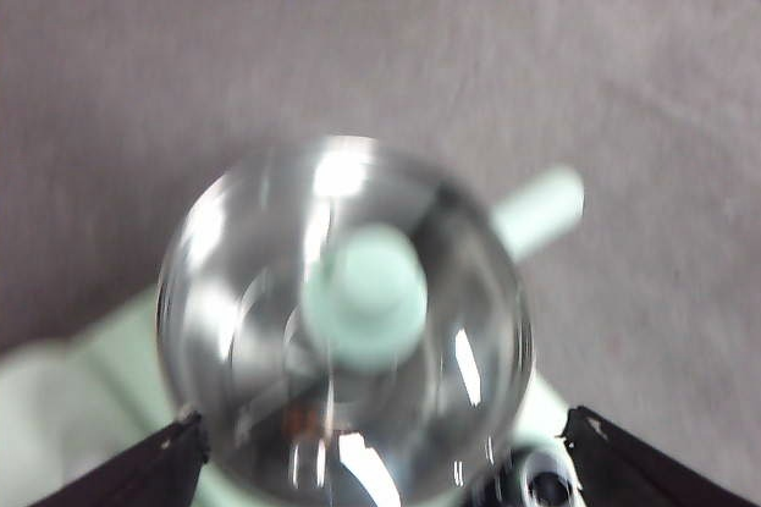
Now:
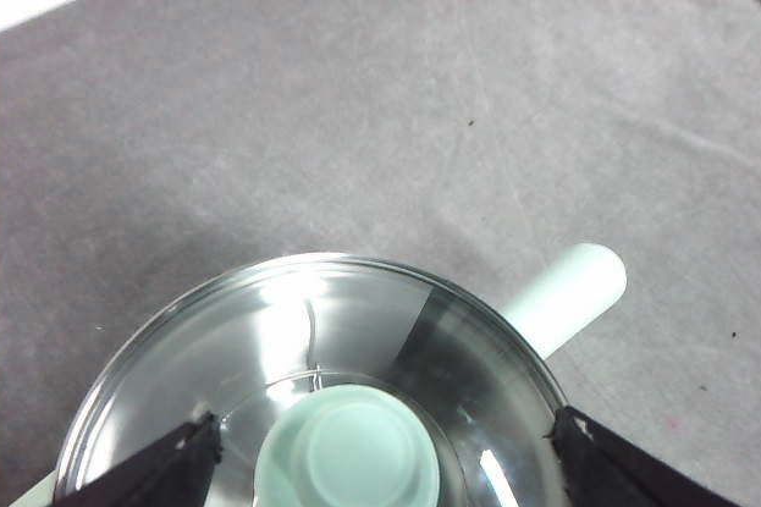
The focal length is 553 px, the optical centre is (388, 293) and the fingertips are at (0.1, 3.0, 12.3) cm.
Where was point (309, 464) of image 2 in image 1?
[345, 277]
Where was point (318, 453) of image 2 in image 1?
[351, 271]
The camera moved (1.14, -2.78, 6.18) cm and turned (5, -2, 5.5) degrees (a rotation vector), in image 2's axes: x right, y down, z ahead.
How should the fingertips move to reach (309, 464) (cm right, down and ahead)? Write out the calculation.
Match in image 1: (345, 277)
Lens distortion: small
Corrected for the turn = (345, 277) rotated by (-5, 2, -5.5) degrees = (365, 328)
Shift in y = 328 - 464 = -136 px
Pixels from centre = 328 - 293 = 35 px
Depth = (focal length · move down - pixels from centre · move ahead) / shift = (553 · (-2.78) - 35 · 6.18) / (-136) = (-1537.34 - 216.3) / (-136) = -1753.64 / (-136) = 12.9 cm
Right of the camera = (x - centre x) · depth / focal length = (309 - 388) · 12.9 / 553 = -1.8 cm
Down from the camera = (y - centre y) · depth / focal length = (464 - 293) · 12.9 / 553 = 4.0 cm
Offset = (right, down, depth) - fingertips = (-1.8, 4.0, 12.9) - (0.1, 3.0, 12.3) = (-1.9, 1.0, 0.6) cm
Between the fingers? maybe
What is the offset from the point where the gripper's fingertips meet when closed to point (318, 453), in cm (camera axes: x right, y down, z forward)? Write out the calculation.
Match in image 1: (351, 271)
Lens distortion: small
Corrected for the turn = (351, 271) rotated by (-5, 2, -5.5) degrees = (371, 322)
Shift in y = 322 - 453 = -131 px
Pixels from centre = 322 - 293 = 29 px
Depth = (focal length · move down - pixels from centre · move ahead) / shift = (553 · (-2.78) - 29 · 6.18) / (-131) = (-1537.34 - 179.22) / (-131) = -1716.56 / (-131) = 13.1 cm
Right of the camera = (x - centre x) · depth / focal length = (318 - 388) · 13.1 / 553 = -1.7 cm
Down from the camera = (y - centre y) · depth / focal length = (453 - 293) · 13.1 / 553 = 3.8 cm
Offset = (right, down, depth) - fingertips = (-1.7, 3.8, 13.1) - (0.1, 3.0, 12.3) = (-1.8, 0.8, 0.8) cm
Between the fingers? maybe
